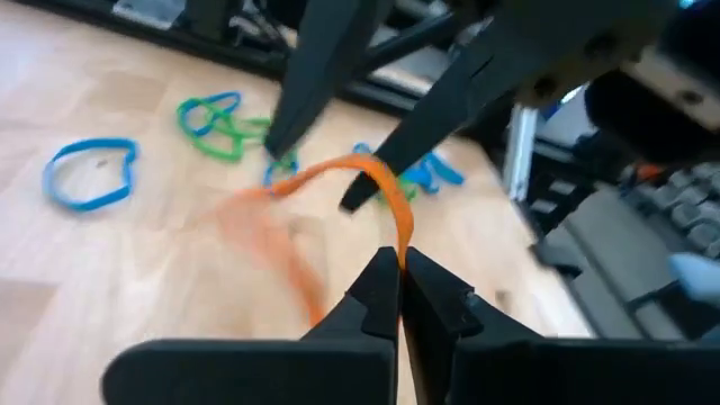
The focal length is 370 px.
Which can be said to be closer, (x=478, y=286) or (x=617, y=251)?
(x=478, y=286)

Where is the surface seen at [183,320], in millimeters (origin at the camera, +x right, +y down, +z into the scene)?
(-92, 59, 186)

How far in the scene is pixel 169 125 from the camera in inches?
11.32

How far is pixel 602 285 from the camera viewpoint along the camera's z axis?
6.314 ft

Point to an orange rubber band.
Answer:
[336, 179]

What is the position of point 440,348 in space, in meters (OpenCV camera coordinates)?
(0.014, 0.026, 0.066)

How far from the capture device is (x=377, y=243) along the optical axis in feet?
0.926

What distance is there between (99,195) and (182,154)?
6.6 centimetres

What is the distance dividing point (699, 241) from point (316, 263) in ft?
10.905

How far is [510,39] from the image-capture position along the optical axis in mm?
84

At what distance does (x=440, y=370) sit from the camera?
0.218 ft

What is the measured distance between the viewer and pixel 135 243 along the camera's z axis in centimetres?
20.5

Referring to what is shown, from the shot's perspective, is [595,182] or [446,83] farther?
[595,182]

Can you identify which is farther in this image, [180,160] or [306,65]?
[180,160]

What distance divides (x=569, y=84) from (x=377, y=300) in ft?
0.269

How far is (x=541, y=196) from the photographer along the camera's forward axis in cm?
57.1

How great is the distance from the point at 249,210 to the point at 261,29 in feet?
0.858

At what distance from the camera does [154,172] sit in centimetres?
24.8
